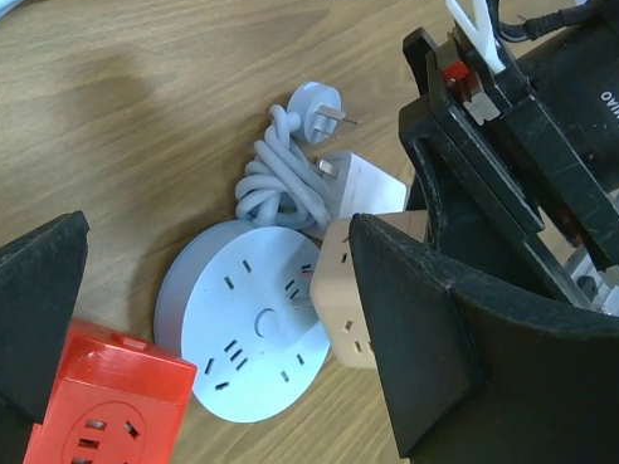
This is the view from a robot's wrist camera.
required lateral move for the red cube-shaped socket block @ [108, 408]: Left.
